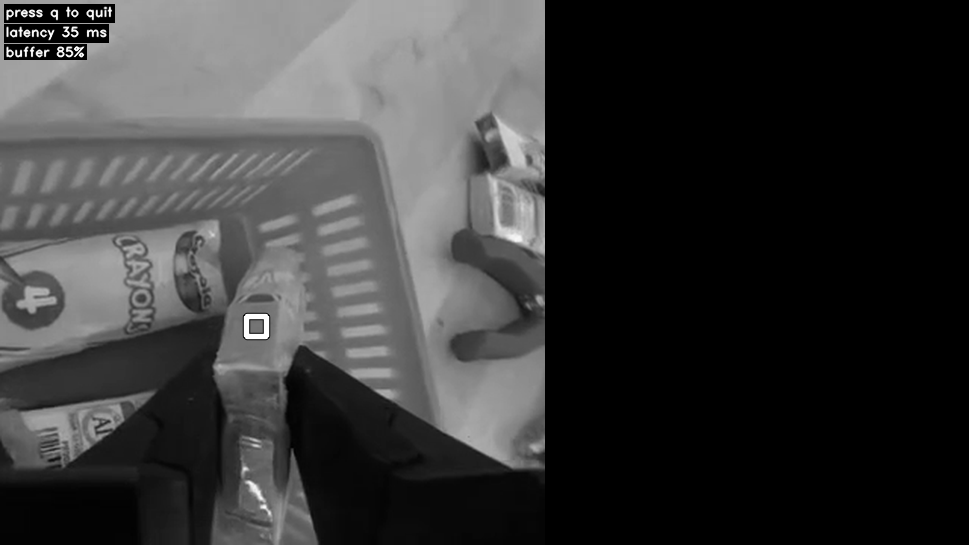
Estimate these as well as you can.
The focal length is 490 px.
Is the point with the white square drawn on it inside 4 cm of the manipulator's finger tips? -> yes
